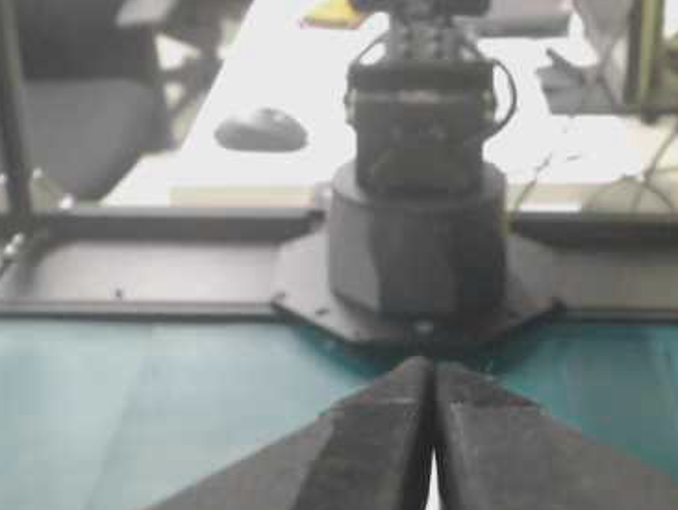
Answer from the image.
viewer distance to the spot at 675,225 = 0.830 metres
viewer distance to the spot at 108,371 = 0.681 metres
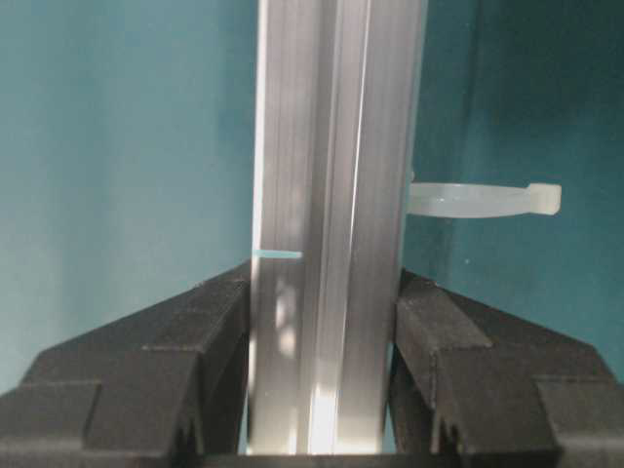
viewer distance to the spot at 480,111 = 0.219 metres
viewer distance to the spot at 524,104 = 0.219 metres
